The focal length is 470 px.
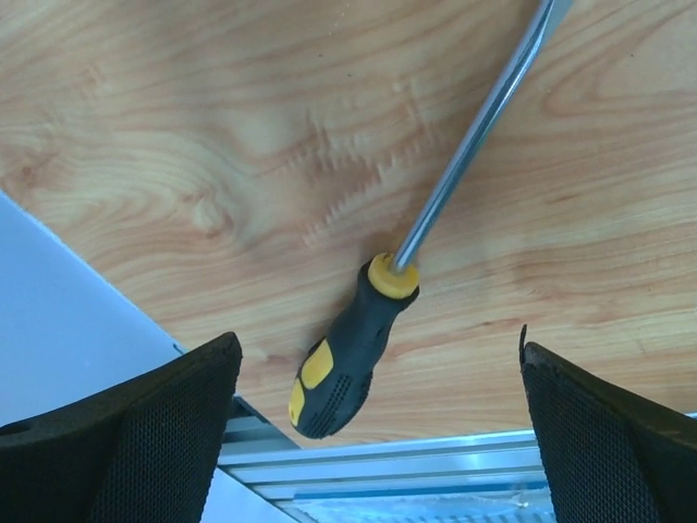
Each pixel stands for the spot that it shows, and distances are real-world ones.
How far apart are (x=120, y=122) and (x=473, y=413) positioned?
0.658 feet

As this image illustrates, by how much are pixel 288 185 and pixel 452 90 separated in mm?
59

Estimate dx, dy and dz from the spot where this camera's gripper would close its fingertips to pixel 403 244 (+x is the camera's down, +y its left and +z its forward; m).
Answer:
(-0.025, -0.007, -0.004)

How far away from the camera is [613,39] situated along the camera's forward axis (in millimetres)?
100

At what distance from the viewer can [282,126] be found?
13.3 cm

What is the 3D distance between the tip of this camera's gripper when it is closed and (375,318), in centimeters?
0.9

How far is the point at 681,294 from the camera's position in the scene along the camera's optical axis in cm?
15.2

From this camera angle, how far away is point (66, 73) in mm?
133

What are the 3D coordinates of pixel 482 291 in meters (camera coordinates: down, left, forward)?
(0.011, -0.049, 0.169)

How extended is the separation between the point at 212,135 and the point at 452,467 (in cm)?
24.5

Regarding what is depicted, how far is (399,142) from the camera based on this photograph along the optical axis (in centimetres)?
13.0

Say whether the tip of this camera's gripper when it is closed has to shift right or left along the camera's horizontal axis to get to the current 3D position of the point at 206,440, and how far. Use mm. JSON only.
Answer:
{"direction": "left", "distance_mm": 39}

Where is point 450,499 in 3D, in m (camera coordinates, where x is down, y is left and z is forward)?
(0.164, -0.070, 0.317)

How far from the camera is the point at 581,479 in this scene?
77 millimetres

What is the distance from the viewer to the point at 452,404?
23.5 centimetres

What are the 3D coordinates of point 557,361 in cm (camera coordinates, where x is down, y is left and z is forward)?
(2.2, -4.6, 10.1)

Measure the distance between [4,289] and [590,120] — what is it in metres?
0.25

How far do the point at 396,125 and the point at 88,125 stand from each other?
9.3 cm

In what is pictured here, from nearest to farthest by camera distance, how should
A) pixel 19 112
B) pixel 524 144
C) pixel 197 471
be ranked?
pixel 197 471 → pixel 524 144 → pixel 19 112

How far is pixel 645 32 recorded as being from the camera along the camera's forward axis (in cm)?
9.8

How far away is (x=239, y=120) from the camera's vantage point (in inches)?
5.29

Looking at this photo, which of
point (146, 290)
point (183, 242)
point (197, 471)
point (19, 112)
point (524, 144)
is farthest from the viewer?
point (146, 290)

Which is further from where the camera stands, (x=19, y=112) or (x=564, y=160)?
(x=19, y=112)

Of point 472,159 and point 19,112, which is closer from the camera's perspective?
point 472,159

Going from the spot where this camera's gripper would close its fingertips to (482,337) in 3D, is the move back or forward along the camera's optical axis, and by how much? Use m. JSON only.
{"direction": "forward", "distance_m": 0.041}

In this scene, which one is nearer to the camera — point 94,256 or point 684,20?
point 684,20

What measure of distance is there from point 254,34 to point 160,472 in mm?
97
